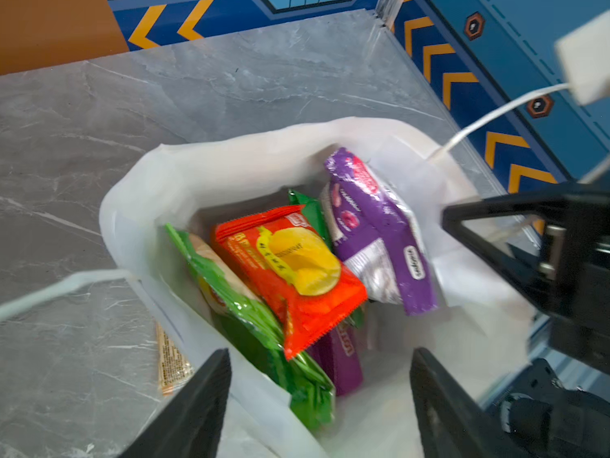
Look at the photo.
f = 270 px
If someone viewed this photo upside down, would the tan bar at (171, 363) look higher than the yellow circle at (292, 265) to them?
Yes.
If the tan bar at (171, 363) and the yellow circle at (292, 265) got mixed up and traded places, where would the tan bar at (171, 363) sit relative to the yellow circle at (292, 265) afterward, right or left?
Right.
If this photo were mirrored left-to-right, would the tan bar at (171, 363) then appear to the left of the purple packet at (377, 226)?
No.
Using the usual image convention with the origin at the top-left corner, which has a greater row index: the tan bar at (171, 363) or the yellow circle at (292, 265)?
The tan bar.
